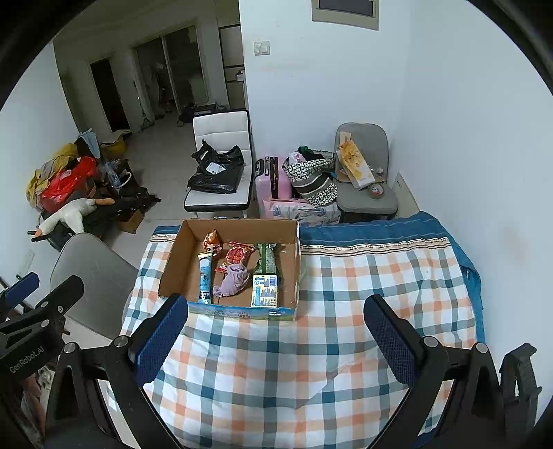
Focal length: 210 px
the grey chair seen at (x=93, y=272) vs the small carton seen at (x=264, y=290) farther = the grey chair
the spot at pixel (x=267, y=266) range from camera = 55.1 cm
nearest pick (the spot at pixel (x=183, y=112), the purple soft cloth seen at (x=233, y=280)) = the purple soft cloth seen at (x=233, y=280)
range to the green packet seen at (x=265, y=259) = 55.7 cm
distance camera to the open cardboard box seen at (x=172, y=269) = 51.8 cm
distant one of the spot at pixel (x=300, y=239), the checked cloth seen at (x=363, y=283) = the spot at pixel (x=300, y=239)
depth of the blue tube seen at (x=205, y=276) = 54.7 cm
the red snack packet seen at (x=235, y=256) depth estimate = 59.6 cm
